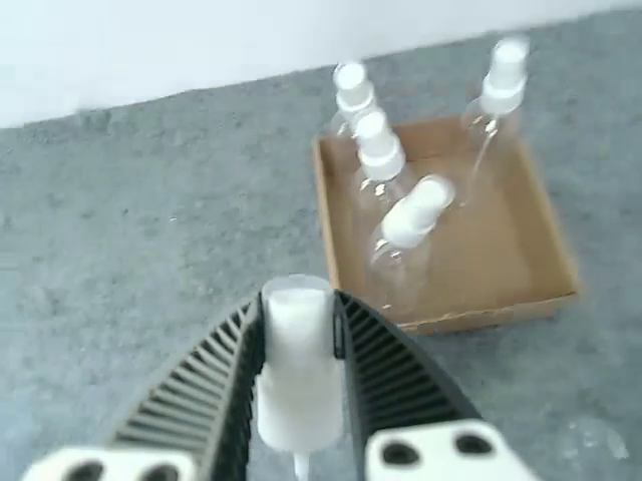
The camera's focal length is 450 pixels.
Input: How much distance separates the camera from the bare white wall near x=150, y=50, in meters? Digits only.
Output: 0.460
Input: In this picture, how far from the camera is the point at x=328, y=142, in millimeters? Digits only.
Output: 384
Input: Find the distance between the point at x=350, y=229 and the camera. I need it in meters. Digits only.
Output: 0.394
